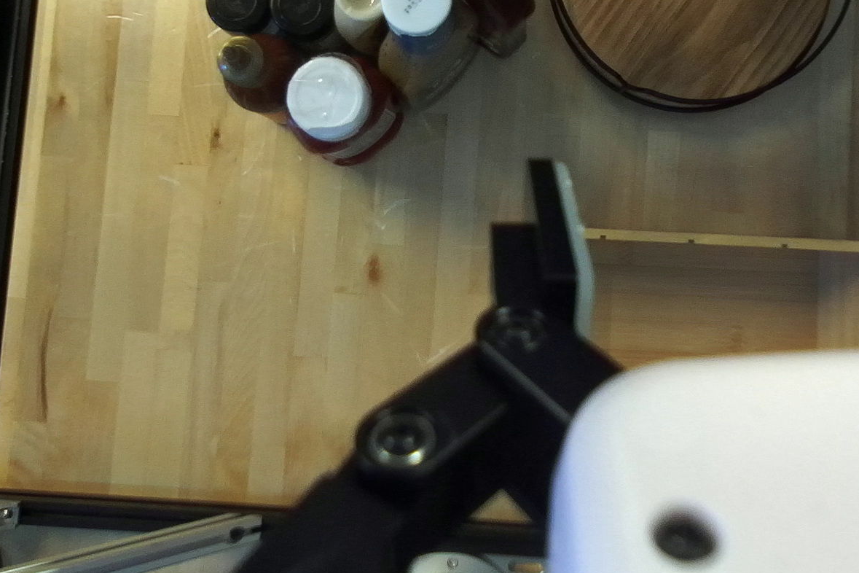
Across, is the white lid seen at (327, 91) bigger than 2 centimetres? Yes.
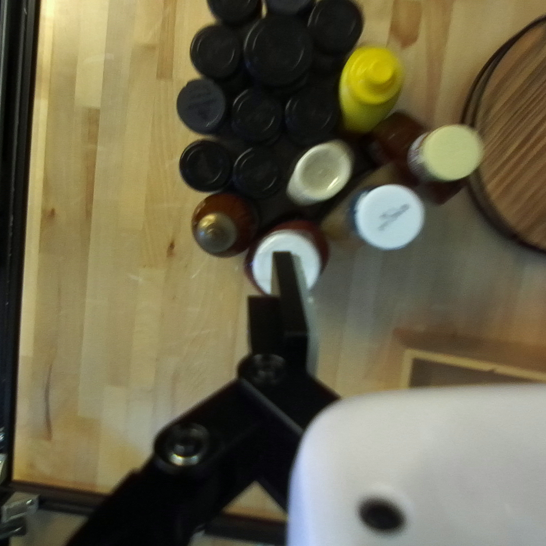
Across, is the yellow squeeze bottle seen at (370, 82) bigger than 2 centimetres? Yes.
